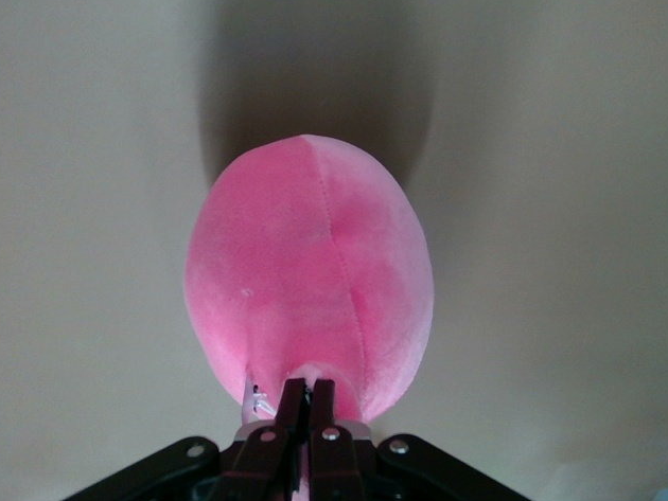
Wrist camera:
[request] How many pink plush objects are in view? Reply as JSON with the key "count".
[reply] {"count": 1}
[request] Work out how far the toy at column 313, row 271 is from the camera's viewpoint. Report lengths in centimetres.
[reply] 16.6 centimetres or so.
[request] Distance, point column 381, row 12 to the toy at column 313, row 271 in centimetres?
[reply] That's roughly 18.2 centimetres.
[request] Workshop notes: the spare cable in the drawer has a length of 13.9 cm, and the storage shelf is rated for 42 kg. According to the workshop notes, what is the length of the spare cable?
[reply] 13.9 cm
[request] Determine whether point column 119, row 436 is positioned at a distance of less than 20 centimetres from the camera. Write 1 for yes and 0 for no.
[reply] 0
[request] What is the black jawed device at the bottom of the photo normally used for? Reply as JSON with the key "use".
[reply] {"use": "gripping and holding objects"}
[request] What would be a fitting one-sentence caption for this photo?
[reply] A black robotic gripper holds a soft, rounded plush object against a plain pale background.
